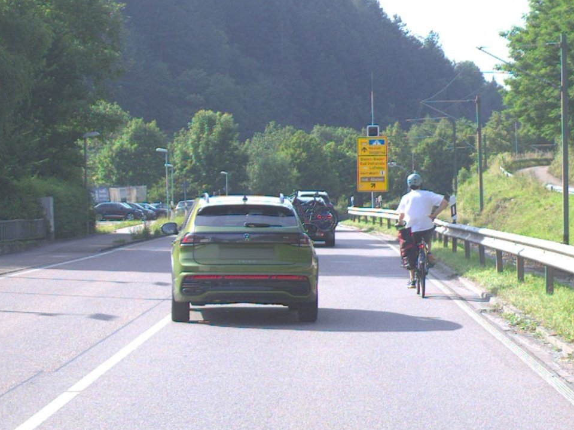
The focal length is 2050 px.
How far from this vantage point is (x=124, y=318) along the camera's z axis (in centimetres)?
2444

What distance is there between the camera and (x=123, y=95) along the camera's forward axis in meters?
73.0

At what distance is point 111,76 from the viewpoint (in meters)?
72.6

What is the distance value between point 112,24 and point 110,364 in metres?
55.4

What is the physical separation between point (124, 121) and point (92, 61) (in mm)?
3150

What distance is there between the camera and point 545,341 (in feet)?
68.7

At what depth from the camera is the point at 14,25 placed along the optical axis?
172 ft

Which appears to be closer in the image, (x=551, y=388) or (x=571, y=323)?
(x=551, y=388)

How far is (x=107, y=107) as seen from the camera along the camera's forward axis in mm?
72145

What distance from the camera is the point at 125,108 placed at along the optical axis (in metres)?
72.4

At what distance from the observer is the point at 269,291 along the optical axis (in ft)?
74.5

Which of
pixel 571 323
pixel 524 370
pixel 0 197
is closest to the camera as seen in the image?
pixel 524 370

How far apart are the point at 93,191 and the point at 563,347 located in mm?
45110

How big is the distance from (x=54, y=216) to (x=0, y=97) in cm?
596

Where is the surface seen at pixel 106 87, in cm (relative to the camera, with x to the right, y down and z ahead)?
(-631, -442, 7178)

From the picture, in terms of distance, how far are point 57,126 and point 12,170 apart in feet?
27.7

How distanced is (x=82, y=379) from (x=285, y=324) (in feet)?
23.5

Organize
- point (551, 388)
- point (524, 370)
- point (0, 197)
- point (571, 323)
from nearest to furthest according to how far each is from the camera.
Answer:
point (551, 388), point (524, 370), point (571, 323), point (0, 197)

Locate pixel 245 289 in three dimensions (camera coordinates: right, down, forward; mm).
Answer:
(-460, 817, 22644)

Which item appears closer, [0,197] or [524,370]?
[524,370]

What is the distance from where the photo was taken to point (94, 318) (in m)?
24.5

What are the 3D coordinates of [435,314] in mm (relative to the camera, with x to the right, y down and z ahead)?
(1862, 1239, 25644)

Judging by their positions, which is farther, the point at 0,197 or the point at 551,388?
the point at 0,197
